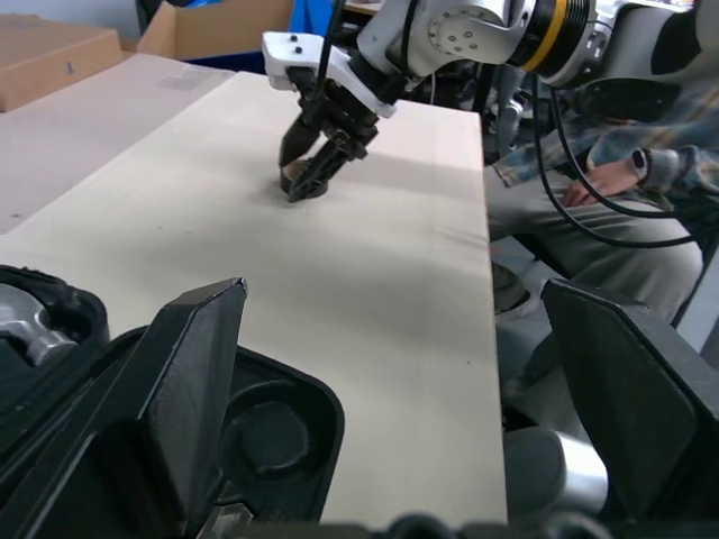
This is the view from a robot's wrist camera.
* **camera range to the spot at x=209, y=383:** 7.9 cm.
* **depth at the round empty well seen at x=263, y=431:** 21.8 cm.
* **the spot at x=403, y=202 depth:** 43.8 cm.
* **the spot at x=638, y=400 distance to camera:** 6.9 cm.
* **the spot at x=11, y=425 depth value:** 19.5 cm.
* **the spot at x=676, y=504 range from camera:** 6.4 cm.
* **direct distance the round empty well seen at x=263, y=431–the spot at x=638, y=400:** 18.5 cm.
